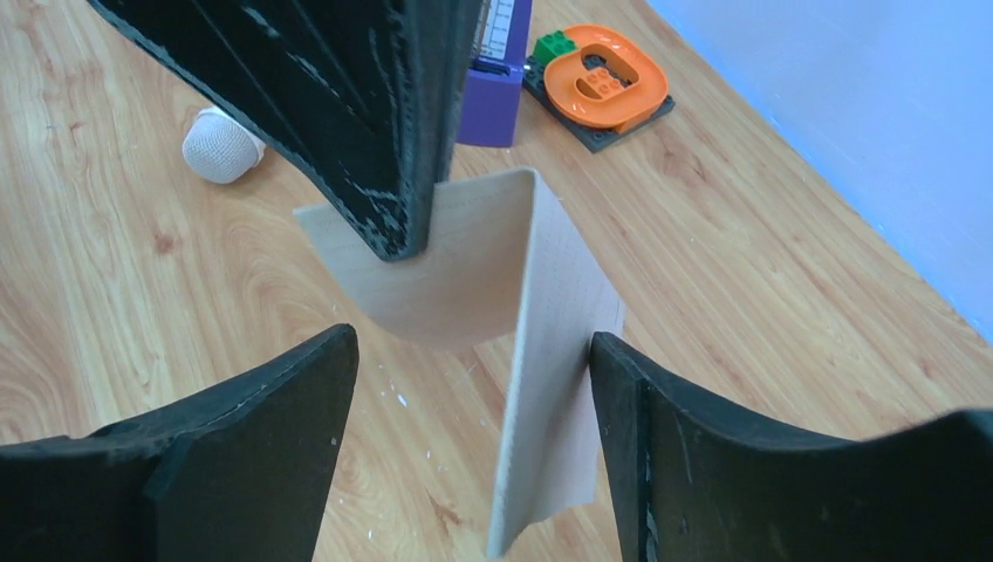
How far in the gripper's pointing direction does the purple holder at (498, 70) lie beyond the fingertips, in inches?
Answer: 12.2 inches.
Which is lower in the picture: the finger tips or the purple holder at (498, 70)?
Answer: The finger tips.
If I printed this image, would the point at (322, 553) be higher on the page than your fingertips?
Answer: No.
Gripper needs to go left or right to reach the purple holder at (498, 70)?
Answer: Right.
